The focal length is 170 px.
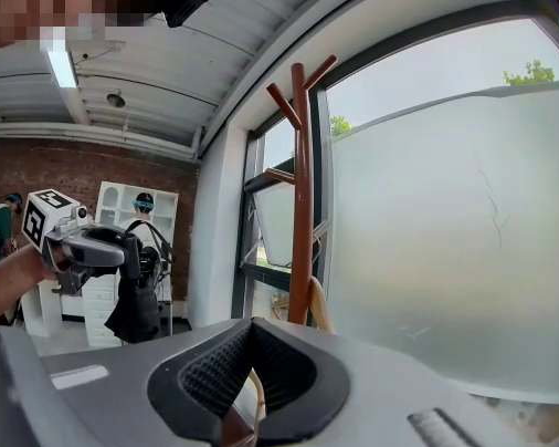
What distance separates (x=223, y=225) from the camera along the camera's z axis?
1554mm

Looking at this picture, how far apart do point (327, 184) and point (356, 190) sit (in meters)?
0.170

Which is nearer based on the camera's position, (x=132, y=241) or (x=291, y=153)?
(x=132, y=241)

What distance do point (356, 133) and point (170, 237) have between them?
2.264 metres

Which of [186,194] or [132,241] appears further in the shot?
[186,194]

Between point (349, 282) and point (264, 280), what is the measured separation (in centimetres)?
65.9

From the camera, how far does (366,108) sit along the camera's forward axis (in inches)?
35.02

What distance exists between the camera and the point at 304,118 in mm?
303

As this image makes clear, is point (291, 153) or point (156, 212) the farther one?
point (156, 212)

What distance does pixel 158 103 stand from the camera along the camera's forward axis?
1.466 m

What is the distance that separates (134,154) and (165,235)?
1.333 meters

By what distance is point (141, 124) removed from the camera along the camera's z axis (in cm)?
172.8

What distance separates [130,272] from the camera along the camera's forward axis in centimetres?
16.8

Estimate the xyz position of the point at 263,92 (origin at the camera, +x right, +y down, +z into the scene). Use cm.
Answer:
(-10.3, -113.7, 124.9)

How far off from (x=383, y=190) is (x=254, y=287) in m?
1.380

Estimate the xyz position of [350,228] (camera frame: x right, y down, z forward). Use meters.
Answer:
(0.395, 0.025, 0.907)

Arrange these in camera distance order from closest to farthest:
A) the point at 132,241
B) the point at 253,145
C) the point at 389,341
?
the point at 132,241, the point at 389,341, the point at 253,145

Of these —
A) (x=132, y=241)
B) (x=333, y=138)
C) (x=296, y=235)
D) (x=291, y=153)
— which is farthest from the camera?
(x=291, y=153)

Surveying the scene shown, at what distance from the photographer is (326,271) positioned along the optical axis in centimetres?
93.4

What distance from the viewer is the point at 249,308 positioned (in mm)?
1583

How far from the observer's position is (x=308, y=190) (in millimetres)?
287

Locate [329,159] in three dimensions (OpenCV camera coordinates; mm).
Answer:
(324, -402, 1031)

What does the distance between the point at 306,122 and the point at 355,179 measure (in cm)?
72.0
